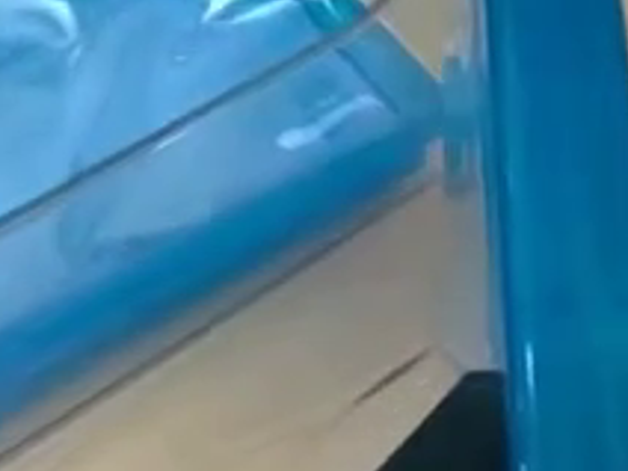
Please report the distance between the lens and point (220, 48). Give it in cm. Roughly 28.8 centimetres.
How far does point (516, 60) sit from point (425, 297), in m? Roughly 0.166 metres.
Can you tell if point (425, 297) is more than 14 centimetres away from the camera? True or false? True.
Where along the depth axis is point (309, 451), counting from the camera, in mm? Roughly 243 millimetres.
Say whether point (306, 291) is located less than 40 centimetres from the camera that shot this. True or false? True.
